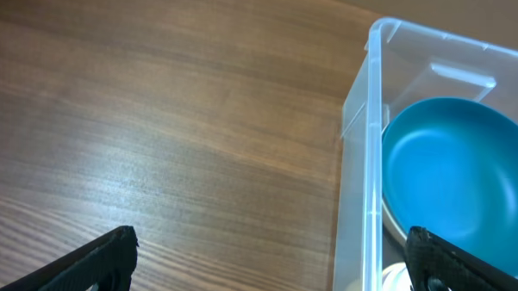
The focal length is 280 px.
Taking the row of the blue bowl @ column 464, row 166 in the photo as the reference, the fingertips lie below it.
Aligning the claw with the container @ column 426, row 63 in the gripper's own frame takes 19.1 centimetres right and 0.7 centimetres up.
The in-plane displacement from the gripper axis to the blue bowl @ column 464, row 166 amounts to 24.6 centimetres right and 11.4 centimetres down.
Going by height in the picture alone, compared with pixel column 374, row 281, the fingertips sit higher.
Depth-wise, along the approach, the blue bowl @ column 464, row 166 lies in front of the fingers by 23.5 centimetres.
